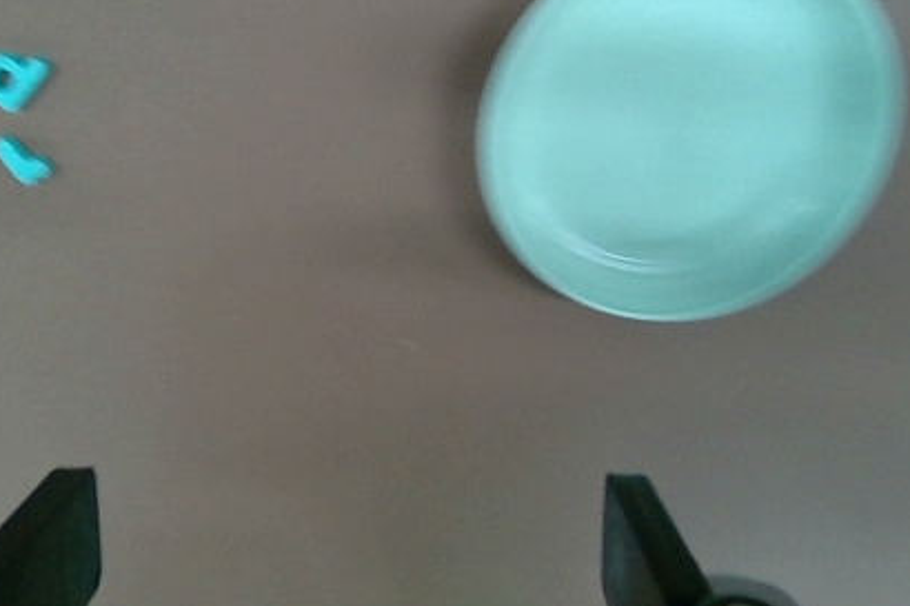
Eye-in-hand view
To reach the green plate @ (693, 101), the hand has to go right.
To be aimed dead at the green plate @ (693, 101), I should move in my camera view up.
In the pointing direction, the distance still to close between the jaws and the green plate @ (693, 101) is 26.8 centimetres.
